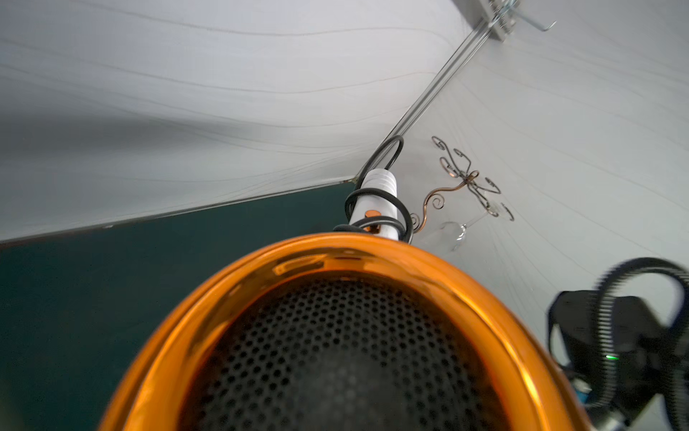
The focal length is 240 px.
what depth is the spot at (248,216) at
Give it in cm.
Approximately 56.8 cm.
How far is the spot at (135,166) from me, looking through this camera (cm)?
36.4 cm.
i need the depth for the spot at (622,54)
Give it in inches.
Looks like 19.2 in.
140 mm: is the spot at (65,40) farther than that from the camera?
yes
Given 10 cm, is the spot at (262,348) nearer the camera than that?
yes
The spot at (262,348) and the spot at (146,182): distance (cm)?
44.9 cm or so.
